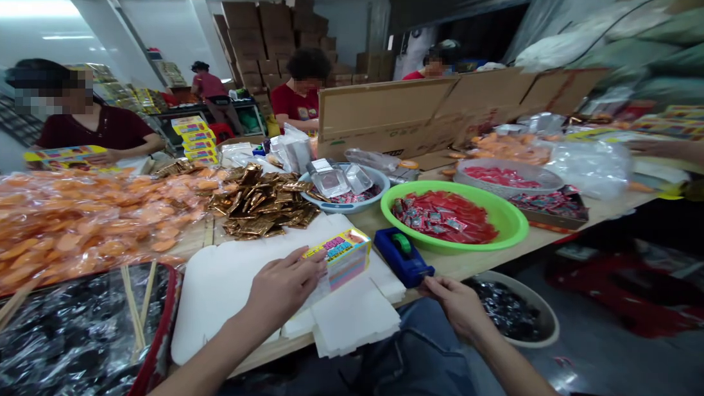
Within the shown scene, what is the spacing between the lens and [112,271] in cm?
35.1

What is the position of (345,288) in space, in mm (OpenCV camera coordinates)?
(-15, 229, 393)

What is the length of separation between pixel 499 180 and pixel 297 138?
667mm

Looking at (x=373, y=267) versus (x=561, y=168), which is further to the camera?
(x=561, y=168)

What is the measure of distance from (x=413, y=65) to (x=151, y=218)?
9225 millimetres

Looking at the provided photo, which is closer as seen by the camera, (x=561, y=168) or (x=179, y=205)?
(x=179, y=205)

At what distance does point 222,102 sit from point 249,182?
2.897m

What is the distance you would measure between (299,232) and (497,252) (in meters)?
0.482

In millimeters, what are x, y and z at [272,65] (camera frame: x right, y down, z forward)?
(-1258, -2806, 2901)

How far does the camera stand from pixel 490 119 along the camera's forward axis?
1.016 m

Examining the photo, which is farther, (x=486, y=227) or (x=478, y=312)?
(x=486, y=227)

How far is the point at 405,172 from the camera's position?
710mm

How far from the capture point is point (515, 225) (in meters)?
0.503

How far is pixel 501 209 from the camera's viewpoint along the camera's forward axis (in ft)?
1.863

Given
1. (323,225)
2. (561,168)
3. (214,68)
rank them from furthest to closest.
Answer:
1. (214,68)
2. (561,168)
3. (323,225)

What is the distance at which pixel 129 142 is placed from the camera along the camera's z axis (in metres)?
0.875

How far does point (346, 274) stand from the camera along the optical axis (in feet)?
1.234

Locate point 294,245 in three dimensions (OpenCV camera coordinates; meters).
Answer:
(-0.145, 0.155, 0.482)

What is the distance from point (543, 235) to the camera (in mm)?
600

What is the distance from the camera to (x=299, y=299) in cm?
24.6

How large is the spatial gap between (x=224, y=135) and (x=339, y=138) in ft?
10.530

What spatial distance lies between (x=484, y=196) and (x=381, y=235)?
33.5 cm

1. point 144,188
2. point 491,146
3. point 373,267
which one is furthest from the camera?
point 491,146
